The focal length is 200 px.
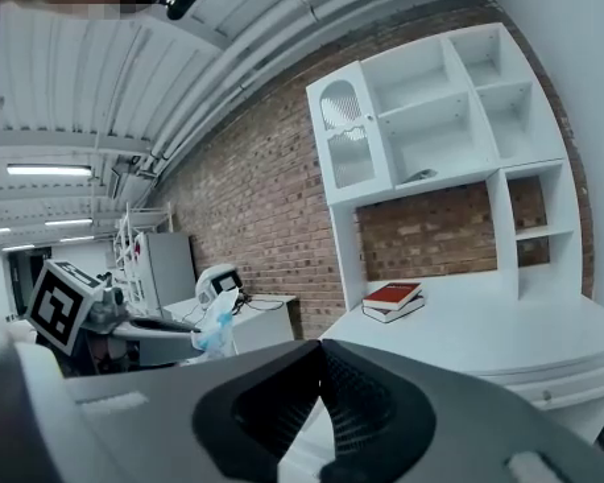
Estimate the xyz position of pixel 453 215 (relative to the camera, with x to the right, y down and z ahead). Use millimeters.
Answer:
(735, -127, 816)

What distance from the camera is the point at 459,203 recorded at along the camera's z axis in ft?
2.596

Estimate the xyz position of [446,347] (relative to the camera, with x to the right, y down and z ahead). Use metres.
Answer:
(0.400, 0.304, 0.439)

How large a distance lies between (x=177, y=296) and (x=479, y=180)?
9.075 feet

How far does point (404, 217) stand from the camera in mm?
962

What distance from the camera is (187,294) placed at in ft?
7.158

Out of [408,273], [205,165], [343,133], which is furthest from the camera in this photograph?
[205,165]

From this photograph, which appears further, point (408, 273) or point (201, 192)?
point (201, 192)

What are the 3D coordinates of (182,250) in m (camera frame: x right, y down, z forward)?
(-1.421, 0.101, 2.225)

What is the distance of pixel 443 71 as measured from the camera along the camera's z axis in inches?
26.08

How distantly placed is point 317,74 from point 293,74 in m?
0.235

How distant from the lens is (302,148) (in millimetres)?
1288

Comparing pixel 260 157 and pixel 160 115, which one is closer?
pixel 260 157

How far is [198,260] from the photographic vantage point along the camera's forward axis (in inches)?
90.87

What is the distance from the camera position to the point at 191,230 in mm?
2339

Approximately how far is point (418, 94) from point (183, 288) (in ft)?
8.941

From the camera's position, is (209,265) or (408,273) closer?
(408,273)

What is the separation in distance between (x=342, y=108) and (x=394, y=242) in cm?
72.0

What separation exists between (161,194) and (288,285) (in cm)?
289.9

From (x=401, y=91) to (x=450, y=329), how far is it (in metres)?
1.120

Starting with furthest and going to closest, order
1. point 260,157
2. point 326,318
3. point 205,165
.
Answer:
point 205,165, point 260,157, point 326,318

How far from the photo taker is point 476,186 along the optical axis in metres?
0.731

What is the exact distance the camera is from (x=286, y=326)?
1.320 m
